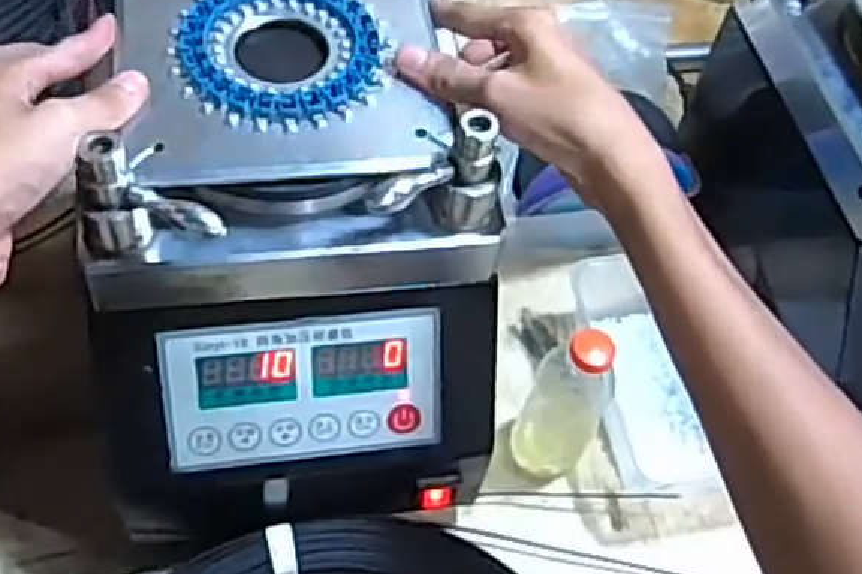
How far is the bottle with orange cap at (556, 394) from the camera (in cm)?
63.5
